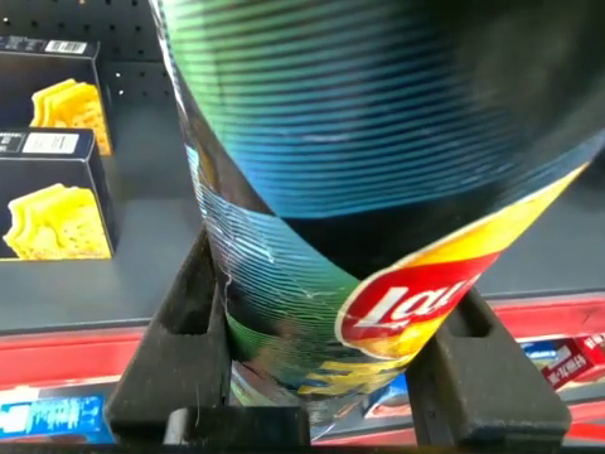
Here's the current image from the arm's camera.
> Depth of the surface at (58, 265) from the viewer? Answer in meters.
0.309m
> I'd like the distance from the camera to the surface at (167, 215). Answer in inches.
14.3in
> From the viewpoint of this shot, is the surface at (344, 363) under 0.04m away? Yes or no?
no
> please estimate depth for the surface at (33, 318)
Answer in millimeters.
278mm
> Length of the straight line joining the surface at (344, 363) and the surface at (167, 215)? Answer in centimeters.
31.3cm
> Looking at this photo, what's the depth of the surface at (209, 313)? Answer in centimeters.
8.8cm
